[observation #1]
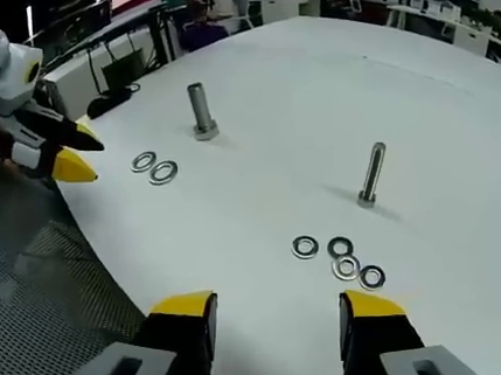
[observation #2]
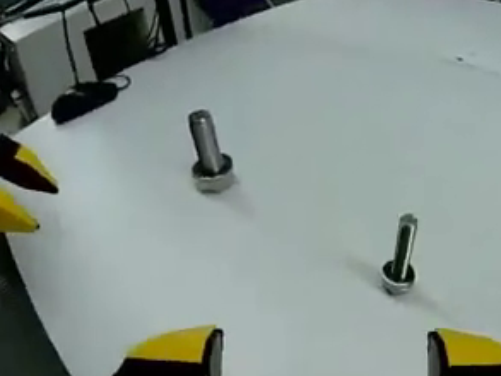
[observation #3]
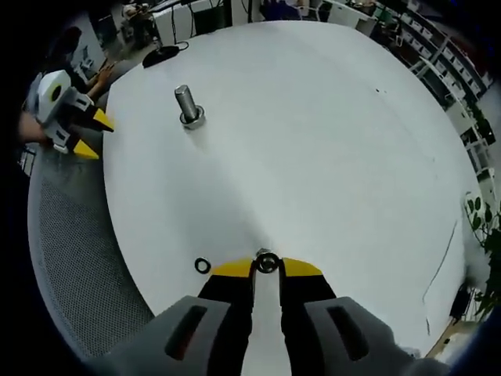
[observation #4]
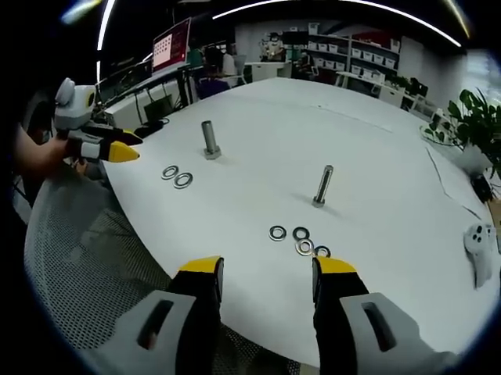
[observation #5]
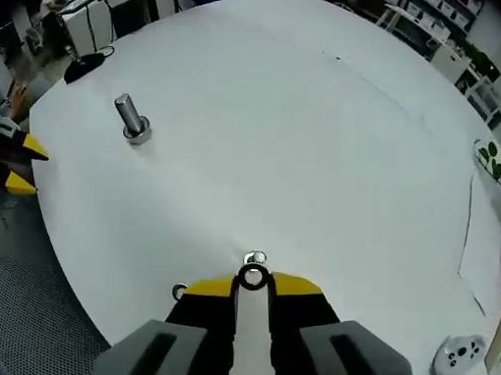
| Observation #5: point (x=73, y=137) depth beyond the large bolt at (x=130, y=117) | 3.6 centimetres. |
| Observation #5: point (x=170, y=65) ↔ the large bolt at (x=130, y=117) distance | 17.8 centimetres. |
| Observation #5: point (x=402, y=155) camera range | 25.8 centimetres. |
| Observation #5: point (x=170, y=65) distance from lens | 30.6 centimetres. |
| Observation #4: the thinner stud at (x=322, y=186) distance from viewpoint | 18.6 centimetres. |
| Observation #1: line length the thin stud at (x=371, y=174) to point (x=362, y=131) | 11.8 centimetres. |
